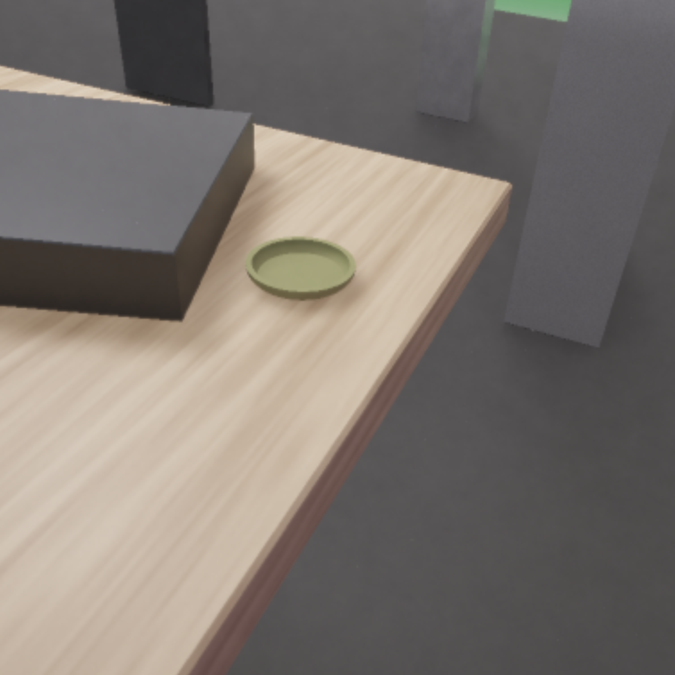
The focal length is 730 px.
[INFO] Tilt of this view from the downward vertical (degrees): 55
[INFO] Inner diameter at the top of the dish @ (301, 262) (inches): 1.9
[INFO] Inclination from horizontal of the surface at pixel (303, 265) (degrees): 0
